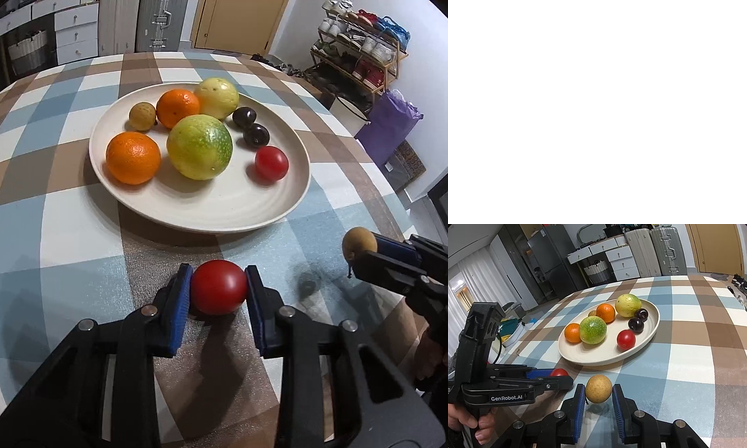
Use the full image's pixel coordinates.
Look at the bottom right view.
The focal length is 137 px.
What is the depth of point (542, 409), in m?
0.19
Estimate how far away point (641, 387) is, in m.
0.16
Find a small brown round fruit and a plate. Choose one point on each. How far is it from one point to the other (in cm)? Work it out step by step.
Small brown round fruit: at (599, 389), depth ≈ 11.7 cm
Plate: at (591, 357), depth ≈ 23.0 cm
Difference across the image ≈ 2.9 cm
Depth difference = 23.0 - 11.7 = 11.3 cm
Total distance = √(difference across the image² + depth difference²) = √(2.9² + 11.3²) = 11.7 cm
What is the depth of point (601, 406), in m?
0.16
